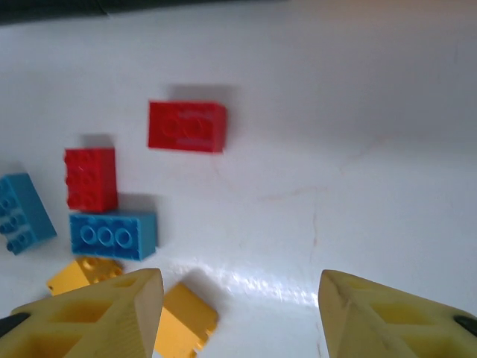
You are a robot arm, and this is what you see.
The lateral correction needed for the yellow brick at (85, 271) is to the left.
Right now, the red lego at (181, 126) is 0.122 meters from the gripper tips.
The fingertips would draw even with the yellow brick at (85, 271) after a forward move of 0.090 meters.
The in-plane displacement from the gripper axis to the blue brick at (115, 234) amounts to 0.091 meters left and 0.060 meters down.
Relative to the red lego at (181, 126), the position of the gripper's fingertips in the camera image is lower.
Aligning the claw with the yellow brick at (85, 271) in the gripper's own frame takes 0.113 meters left and 0.084 meters down.
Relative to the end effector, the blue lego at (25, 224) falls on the left.
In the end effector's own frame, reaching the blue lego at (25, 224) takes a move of 0.179 meters left, 0.070 meters down and 0.128 meters forward.
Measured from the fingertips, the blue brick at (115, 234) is 0.150 meters away.
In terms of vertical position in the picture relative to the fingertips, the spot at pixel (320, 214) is further up.
